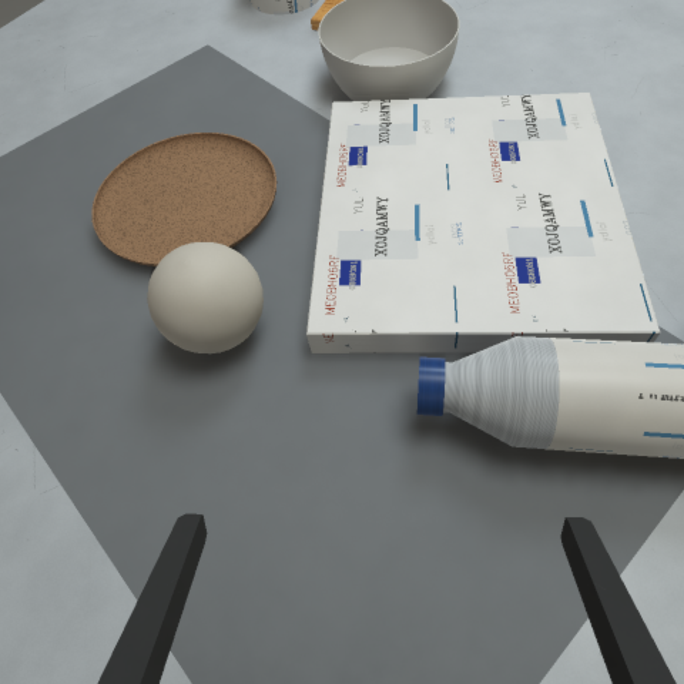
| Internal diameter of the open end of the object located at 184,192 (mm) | 133 |
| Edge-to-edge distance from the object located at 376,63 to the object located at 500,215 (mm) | 10 |
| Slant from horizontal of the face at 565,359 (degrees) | 8 |
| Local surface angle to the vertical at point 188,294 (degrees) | 57 |
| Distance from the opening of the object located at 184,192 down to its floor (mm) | 8 |
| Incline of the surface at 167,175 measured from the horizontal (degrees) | 0 |
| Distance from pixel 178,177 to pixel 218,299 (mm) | 180 |
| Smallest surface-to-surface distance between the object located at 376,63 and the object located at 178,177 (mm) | 88 |
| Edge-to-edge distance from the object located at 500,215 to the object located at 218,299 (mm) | 27 |
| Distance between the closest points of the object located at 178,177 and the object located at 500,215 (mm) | 37 |
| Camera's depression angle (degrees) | 58 |
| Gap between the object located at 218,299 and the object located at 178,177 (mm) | 25 |
